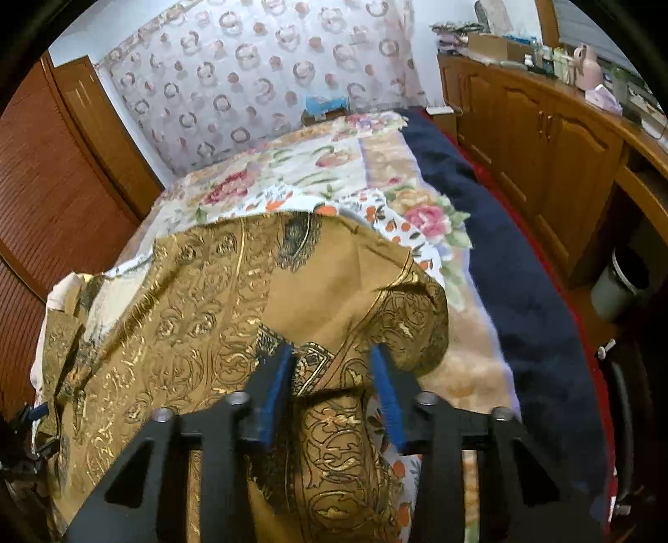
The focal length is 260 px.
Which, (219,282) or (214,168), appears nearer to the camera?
(219,282)

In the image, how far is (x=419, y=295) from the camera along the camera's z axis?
140mm

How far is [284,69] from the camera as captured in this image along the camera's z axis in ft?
4.214

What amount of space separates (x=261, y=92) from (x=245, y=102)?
14.2cm

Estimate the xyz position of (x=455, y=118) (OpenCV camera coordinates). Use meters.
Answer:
(0.878, -1.188, 1.414)

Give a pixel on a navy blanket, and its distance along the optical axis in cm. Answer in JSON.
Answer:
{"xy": [522, 293], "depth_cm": 36.0}

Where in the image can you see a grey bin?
[618, 284]

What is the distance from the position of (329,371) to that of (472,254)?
43.7cm

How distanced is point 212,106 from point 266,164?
3.716 ft

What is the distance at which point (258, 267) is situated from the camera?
17.7cm

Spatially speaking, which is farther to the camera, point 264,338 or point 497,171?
point 497,171

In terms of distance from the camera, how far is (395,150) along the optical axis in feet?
2.478

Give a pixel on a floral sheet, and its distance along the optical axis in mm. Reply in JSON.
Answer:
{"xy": [313, 167], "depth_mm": 829}

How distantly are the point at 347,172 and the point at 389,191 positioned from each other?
0.618 feet

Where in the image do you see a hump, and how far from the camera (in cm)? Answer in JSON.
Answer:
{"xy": [409, 318], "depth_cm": 13.9}

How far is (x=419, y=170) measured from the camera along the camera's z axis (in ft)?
2.121

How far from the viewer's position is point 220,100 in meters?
1.404

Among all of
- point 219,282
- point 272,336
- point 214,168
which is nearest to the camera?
point 272,336

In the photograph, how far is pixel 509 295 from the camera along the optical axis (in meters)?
0.369

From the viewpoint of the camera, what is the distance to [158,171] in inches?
70.27

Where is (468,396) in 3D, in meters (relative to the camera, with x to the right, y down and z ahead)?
(0.193, 0.155, 0.308)
